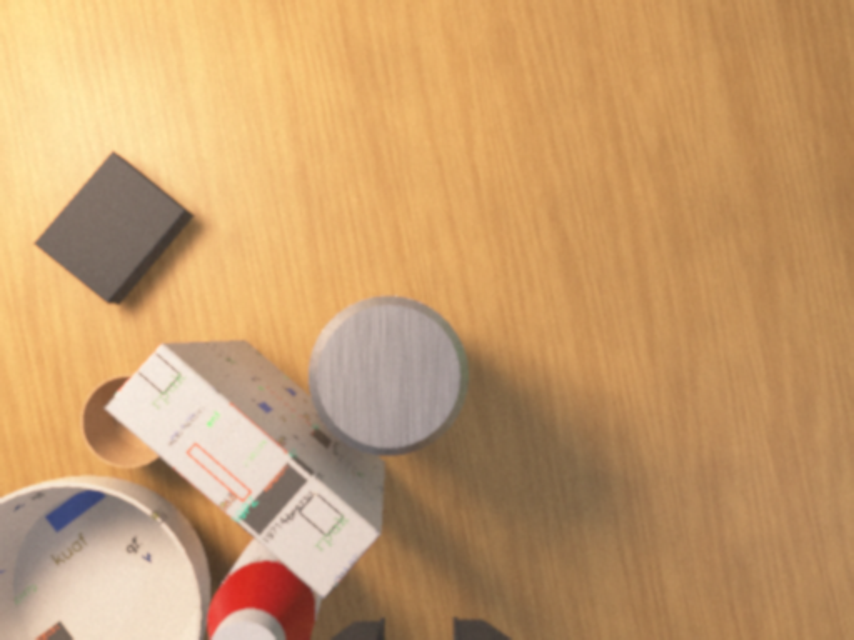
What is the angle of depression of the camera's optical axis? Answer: 87 degrees
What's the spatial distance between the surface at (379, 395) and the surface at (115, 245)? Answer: 7.6 inches
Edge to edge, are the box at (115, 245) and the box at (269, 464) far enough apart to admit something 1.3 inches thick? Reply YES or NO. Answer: YES
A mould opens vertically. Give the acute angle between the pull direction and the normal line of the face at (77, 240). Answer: 0 degrees
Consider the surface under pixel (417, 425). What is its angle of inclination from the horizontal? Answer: 0 degrees
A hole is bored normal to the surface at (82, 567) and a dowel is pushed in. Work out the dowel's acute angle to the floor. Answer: 90 degrees
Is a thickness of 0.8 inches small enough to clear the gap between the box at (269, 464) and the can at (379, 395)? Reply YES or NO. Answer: NO
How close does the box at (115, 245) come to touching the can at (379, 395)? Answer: 4.2 inches
